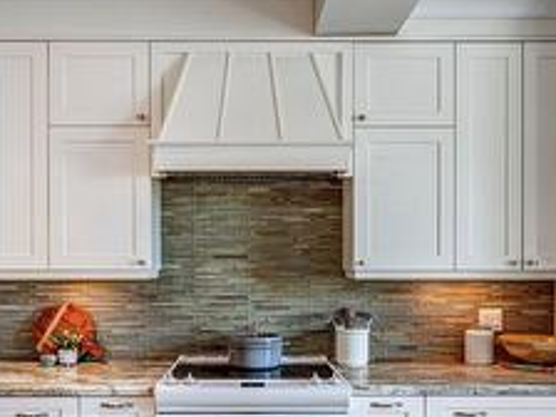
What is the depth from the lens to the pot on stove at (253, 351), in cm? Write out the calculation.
Opposite edges: (231, 351), (282, 351)
True size parallel to the image plane ≈ 22.0 cm
Size in the image = 282 - 231 = 51 px
Focal length ≈ 690 px
Depth = focal length · true size / size in the image = 690 · 22.0 / 51 = 297.6 cm
